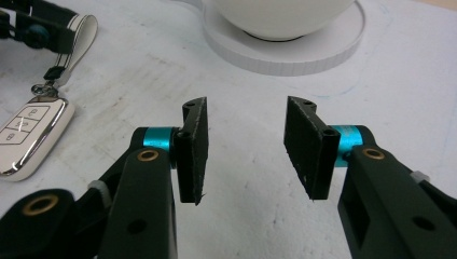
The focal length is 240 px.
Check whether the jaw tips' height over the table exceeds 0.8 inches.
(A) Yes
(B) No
A
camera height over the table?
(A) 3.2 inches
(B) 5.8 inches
B
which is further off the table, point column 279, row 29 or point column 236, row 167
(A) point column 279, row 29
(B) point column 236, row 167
A
